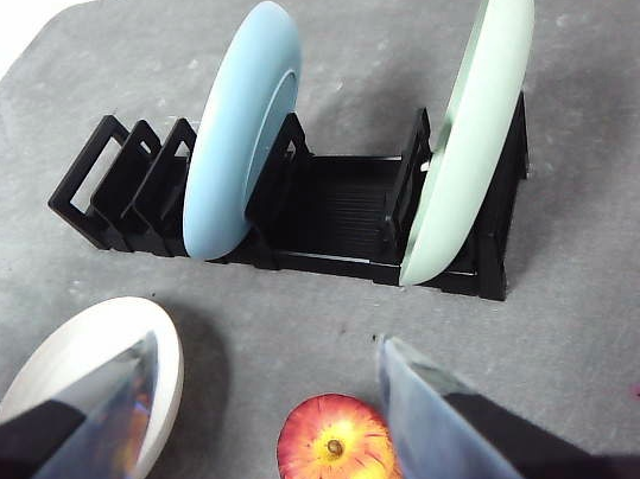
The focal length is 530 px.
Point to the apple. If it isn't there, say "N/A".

(x=337, y=460)

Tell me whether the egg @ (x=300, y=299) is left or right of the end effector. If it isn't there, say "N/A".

N/A

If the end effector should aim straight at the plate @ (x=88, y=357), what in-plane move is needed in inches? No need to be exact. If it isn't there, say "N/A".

Left by 6 in, down by 7 in

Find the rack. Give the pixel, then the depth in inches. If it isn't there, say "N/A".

(x=343, y=208), 18 in

